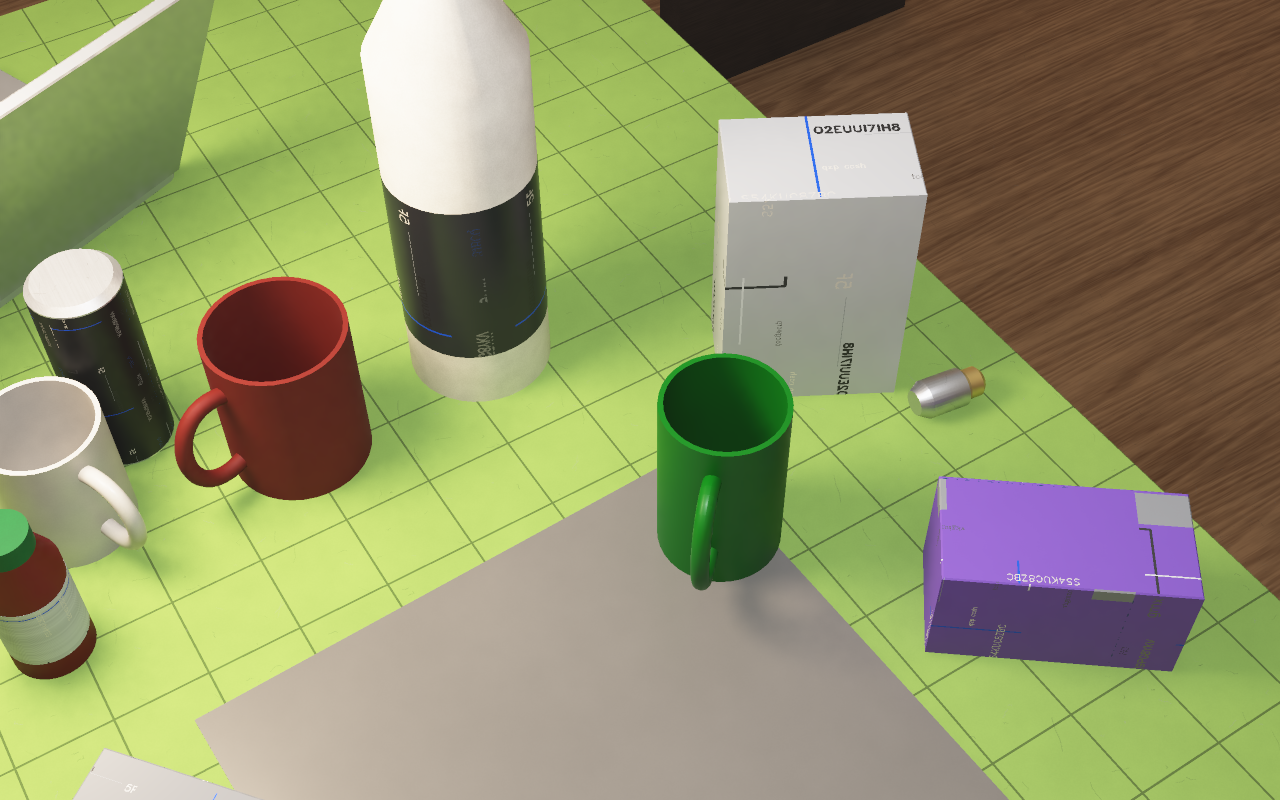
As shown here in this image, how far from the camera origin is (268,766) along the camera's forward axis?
83.5 cm

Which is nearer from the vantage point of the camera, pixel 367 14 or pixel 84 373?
pixel 84 373

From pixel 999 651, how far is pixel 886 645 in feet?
0.196

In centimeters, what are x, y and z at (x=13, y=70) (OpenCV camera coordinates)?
(-46.7, -24.6, 121.4)

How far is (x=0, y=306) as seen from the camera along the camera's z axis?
1.049 meters

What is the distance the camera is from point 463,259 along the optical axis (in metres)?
0.906

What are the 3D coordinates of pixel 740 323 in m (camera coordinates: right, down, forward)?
(0.058, -0.044, 0.946)

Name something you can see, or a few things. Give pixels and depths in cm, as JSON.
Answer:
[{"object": "mug", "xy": [286, 417], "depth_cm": 89.3}]

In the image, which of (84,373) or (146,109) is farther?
(146,109)

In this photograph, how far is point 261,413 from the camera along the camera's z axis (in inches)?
35.03

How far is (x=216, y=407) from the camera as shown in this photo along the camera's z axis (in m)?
0.889

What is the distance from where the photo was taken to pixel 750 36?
2.444 metres

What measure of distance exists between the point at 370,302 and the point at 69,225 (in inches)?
7.80

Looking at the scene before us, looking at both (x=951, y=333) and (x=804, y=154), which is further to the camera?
(x=951, y=333)

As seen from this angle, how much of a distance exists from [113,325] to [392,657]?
0.236 meters

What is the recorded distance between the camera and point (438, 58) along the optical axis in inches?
32.04

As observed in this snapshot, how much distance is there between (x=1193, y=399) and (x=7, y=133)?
1580 mm

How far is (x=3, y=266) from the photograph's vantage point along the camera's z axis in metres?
1.008
